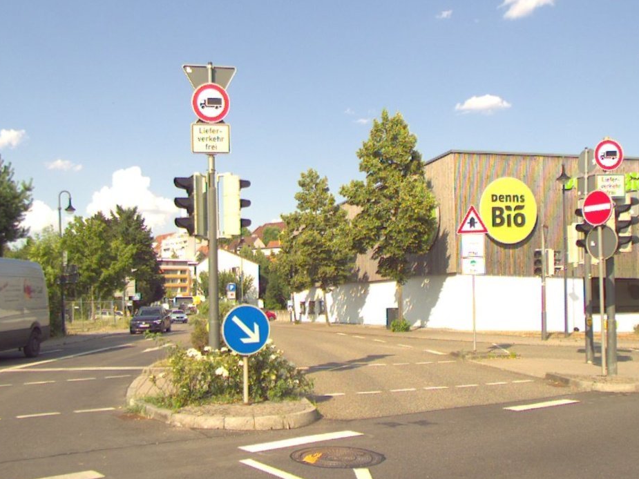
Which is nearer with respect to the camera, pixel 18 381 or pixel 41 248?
pixel 18 381

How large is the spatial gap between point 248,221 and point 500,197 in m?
23.7

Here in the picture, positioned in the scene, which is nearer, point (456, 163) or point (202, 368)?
point (202, 368)

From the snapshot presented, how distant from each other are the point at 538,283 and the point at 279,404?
27499mm

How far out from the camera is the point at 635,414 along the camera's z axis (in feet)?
29.8

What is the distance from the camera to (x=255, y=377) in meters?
8.62

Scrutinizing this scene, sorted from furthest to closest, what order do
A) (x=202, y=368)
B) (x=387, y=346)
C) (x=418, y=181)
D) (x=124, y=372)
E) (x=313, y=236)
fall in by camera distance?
(x=313, y=236) → (x=418, y=181) → (x=387, y=346) → (x=124, y=372) → (x=202, y=368)

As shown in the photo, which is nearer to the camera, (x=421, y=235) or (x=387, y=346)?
(x=387, y=346)

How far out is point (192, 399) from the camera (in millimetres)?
8355

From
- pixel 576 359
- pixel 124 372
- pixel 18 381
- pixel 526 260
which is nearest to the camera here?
pixel 18 381

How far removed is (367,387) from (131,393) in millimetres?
3829

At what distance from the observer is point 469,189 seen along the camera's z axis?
32309 mm

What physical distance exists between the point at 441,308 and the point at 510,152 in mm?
7727

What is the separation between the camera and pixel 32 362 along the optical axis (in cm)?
1596

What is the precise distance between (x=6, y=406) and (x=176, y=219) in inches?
137

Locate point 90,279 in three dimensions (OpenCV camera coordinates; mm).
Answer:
(-20681, 3510, 60566)

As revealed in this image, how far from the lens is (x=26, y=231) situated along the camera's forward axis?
2633cm

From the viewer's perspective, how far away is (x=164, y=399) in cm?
863

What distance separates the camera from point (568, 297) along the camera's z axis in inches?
1317

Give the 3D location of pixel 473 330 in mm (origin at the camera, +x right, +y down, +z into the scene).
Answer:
(6486, 3719, 29139)

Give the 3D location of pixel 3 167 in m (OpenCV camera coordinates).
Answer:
(-11.87, -2.62, 25.38)

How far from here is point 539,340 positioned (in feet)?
81.3

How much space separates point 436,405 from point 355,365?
5683mm
